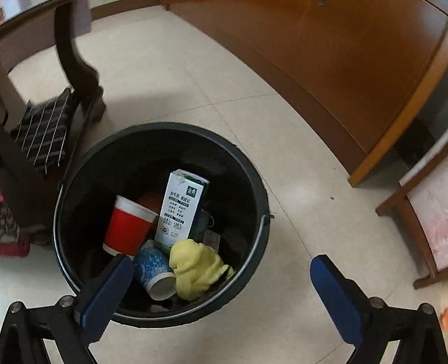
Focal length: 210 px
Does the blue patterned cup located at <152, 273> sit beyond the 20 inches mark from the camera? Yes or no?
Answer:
No.
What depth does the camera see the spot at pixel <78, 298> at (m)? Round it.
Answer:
Roughly 0.06 meters.
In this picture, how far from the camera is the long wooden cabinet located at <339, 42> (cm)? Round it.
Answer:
Roughly 41 centimeters.
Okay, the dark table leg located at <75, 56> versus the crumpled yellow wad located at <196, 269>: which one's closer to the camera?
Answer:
The crumpled yellow wad.
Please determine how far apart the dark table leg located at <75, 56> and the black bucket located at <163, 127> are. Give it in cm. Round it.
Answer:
Roughly 47 centimeters.
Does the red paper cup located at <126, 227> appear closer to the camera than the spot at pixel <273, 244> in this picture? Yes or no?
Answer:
Yes.
